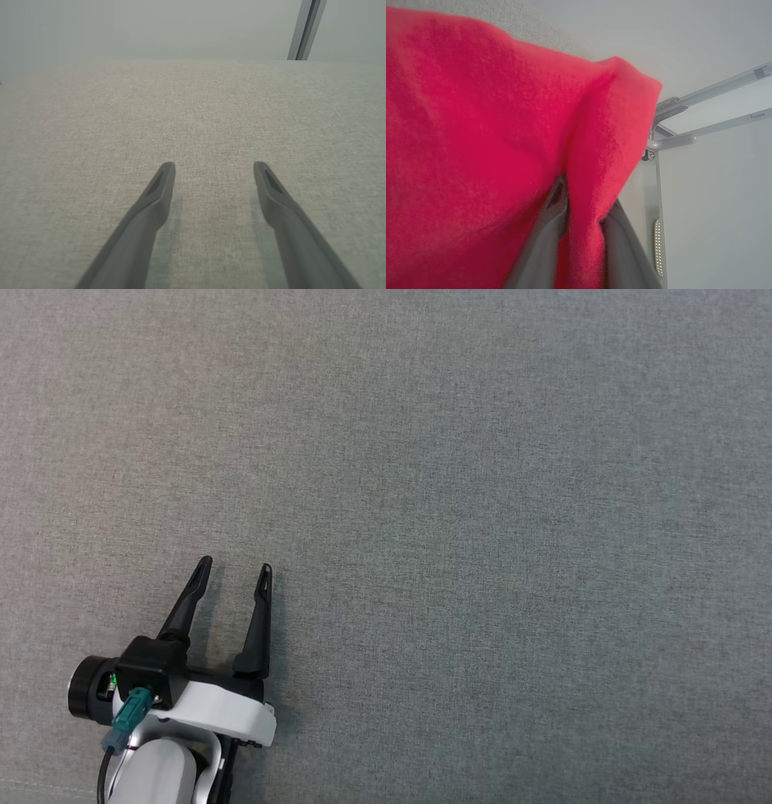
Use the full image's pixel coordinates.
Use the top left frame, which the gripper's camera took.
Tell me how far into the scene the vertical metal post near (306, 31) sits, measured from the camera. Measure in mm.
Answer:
around 524mm
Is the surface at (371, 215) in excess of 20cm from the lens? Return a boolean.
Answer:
false
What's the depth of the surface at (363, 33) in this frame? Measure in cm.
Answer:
around 50.7cm
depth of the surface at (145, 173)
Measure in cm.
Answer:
around 14.0cm
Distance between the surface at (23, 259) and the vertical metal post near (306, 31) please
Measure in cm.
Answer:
around 70.6cm
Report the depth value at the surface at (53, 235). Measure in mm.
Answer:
around 115mm
